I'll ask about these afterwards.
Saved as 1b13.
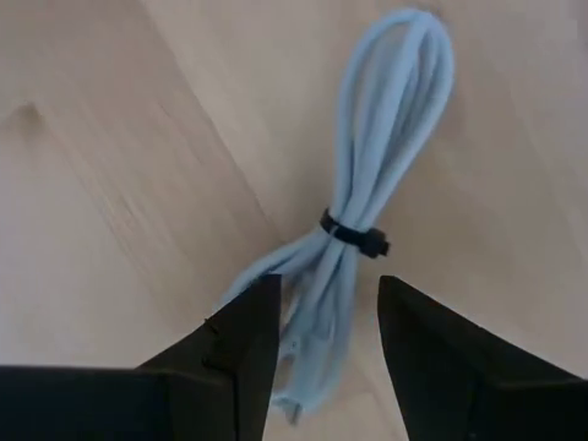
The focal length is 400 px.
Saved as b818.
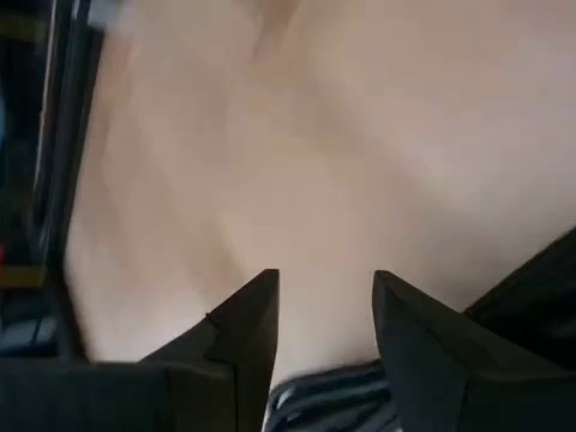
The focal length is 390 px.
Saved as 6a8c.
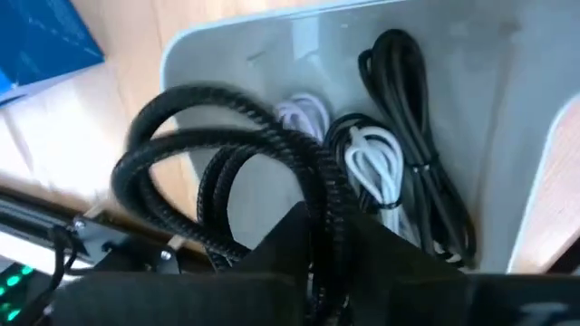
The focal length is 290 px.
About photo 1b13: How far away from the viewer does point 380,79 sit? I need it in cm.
Roughly 11.1 centimeters.
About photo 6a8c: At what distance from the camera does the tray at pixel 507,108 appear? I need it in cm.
Roughly 16.1 centimeters.
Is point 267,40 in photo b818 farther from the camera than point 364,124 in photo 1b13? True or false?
True.
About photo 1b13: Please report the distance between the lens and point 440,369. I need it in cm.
Roughly 7.0 centimeters.
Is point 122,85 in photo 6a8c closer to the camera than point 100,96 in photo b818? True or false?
True.
